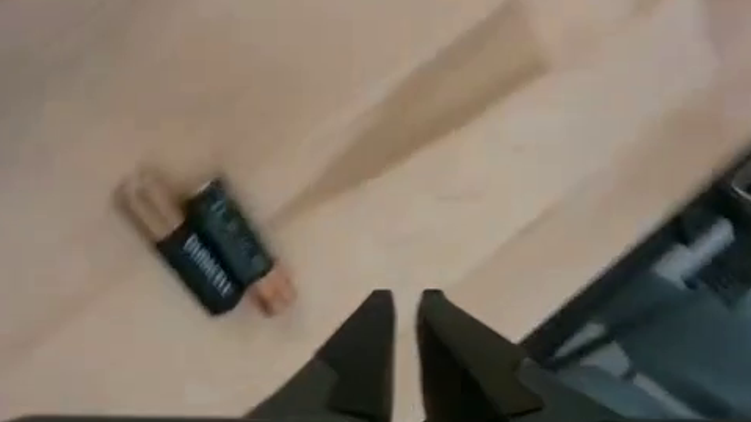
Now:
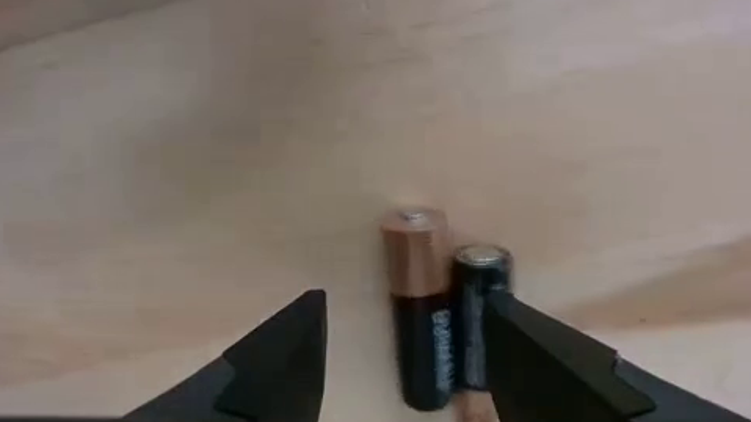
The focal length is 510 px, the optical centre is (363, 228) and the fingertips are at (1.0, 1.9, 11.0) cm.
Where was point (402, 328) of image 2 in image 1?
[173, 263]
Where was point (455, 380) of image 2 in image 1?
[233, 281]
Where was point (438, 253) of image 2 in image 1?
[160, 200]
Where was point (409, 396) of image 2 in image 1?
[207, 309]
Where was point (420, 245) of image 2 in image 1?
[144, 201]
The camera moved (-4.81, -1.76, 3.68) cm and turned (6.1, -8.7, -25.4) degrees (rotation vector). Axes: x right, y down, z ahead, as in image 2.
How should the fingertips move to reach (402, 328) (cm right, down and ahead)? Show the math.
Same point in image 1: (173, 263)
Lens distortion: small
Corrected for the turn = (173, 263) rotated by (-6.1, 8.7, 25.4) degrees = (246, 248)
Shift in x = 246 - 402 = -156 px
Pixels from centre = 246 - 363 = -117 px
Depth = (focal length * move right - pixels from centre * move ahead) / shift = (510 * (-4.81) - (-117) * 3.68) / (-156) = (-2453.1 - (-430.56)) / (-156) = -2022.54 / (-156) = 13.0 cm
Right of the camera = (x - centre x) * depth / focal length = (402 - 363) * 13.0 / 510 = 1.0 cm
Down from the camera = (y - centre y) * depth / focal length = (328 - 228) * 13.0 / 510 = 2.5 cm
Offset = (right, down, depth) - fingertips = (1.0, 2.5, 13.0) - (1.0, 1.9, 11.0) = (0.0, 0.6, 2.0) cm
If I closed now, would that point be between the fingertips? no
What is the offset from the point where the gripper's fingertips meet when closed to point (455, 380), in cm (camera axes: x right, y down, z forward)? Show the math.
Same point in image 1: (233, 281)
Lens distortion: small
Corrected for the turn = (233, 281) rotated by (-6.1, 8.7, 25.4) degrees = (288, 289)
Shift in x = 288 - 455 = -167 px
Pixels from centre = 288 - 363 = -75 px
Depth = (focal length * move right - pixels from centre * move ahead) / shift = (510 * (-4.81) - (-75) * 3.68) / (-167) = (-2453.1 - (-276)) / (-167) = -2177.1 / (-167) = 13.0 cm
Right of the camera = (x - centre x) * depth / focal length = (455 - 363) * 13.0 / 510 = 2.3 cm
Down from the camera = (y - centre y) * depth / focal length = (380 - 228) * 13.0 / 510 = 3.9 cm
Offset = (right, down, depth) - fingertips = (2.3, 3.9, 13.0) - (1.0, 1.9, 11.0) = (1.3, 2.0, 2.0) cm
If I closed now, would that point be between the fingertips? no
